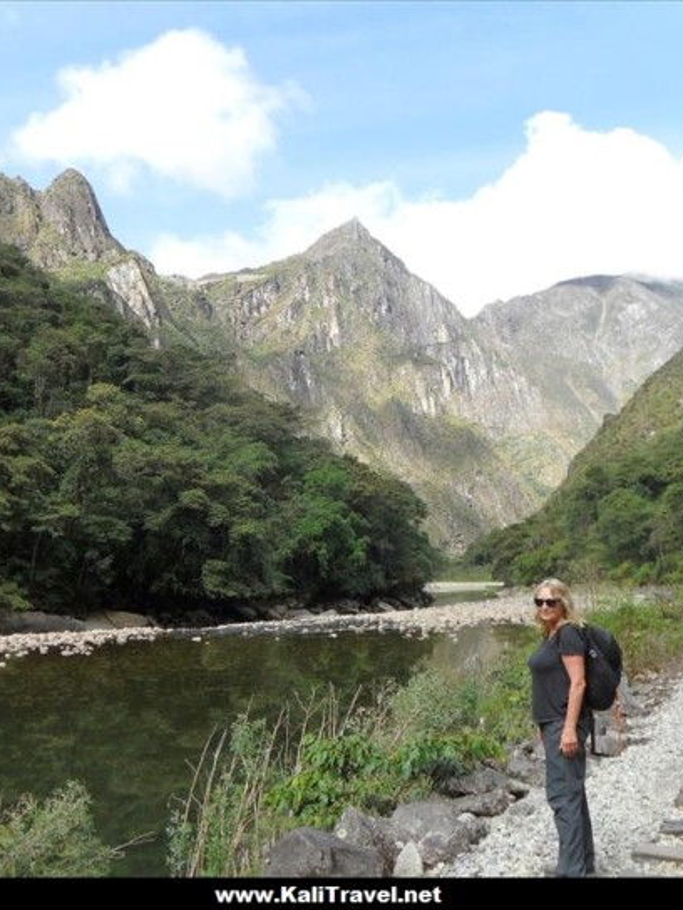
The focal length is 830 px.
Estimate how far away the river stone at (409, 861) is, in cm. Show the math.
Endpoints: (409, 842), (409, 877)
Physical size ≈ 23.8 cm
Apparent size = 877 - 842 = 35 px
Distance = focal length · physical size / apparent size = 830 · 23.8 / 35 = 564.4 cm
